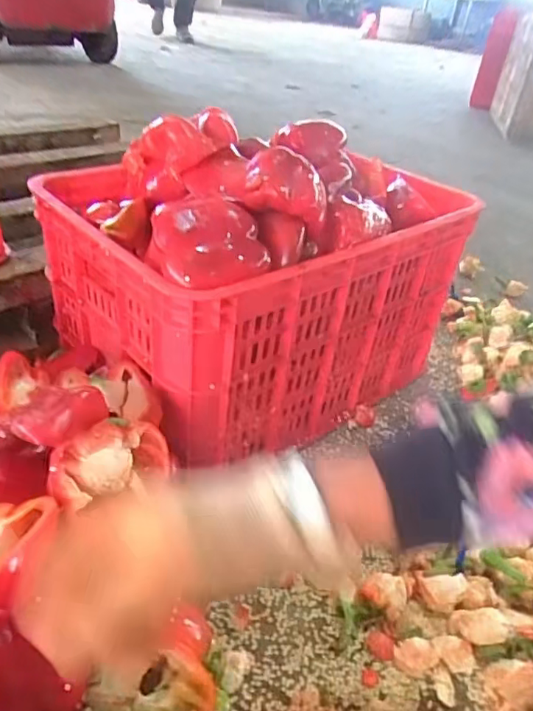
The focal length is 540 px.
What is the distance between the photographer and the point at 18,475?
481 millimetres

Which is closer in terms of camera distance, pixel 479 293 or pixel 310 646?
pixel 310 646

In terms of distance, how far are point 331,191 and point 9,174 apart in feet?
2.645

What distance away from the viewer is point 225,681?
1.585 feet

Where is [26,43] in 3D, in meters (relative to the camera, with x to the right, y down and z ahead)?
(-1.038, -1.354, 2.358)

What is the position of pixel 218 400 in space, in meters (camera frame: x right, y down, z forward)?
(-0.049, 0.046, 0.557)

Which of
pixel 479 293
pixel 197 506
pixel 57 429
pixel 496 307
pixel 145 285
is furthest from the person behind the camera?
pixel 479 293

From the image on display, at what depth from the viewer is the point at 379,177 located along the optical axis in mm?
806

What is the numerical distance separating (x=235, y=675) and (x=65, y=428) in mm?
268

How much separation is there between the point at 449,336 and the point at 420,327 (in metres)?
0.211

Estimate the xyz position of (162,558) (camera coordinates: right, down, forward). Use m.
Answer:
(-0.048, 0.093, 0.249)

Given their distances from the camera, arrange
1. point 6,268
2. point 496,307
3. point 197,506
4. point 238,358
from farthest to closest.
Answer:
point 496,307 > point 6,268 > point 238,358 > point 197,506

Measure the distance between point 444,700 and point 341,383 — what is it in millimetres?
368

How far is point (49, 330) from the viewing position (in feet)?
2.542

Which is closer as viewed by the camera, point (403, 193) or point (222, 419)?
point (222, 419)

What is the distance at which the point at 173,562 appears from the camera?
0.250 meters

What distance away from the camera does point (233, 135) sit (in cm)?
57.8

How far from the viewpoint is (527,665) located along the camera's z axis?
0.490 meters

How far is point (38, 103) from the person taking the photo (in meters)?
2.018

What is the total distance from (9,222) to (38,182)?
0.293 meters

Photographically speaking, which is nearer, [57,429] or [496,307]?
[57,429]

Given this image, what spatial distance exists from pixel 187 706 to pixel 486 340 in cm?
76.4

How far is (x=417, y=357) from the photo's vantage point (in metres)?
0.874
